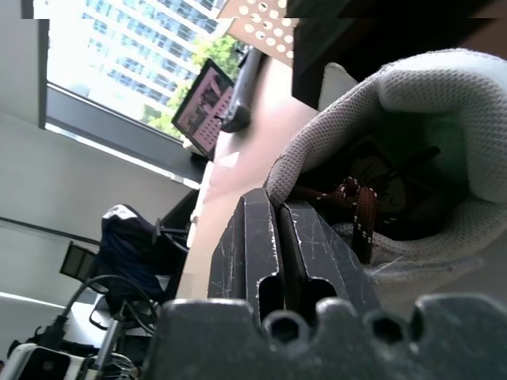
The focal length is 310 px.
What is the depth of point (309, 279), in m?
0.06
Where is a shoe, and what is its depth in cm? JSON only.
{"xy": [358, 153], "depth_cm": 10.8}
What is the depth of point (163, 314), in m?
0.05
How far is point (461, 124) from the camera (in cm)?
7.9
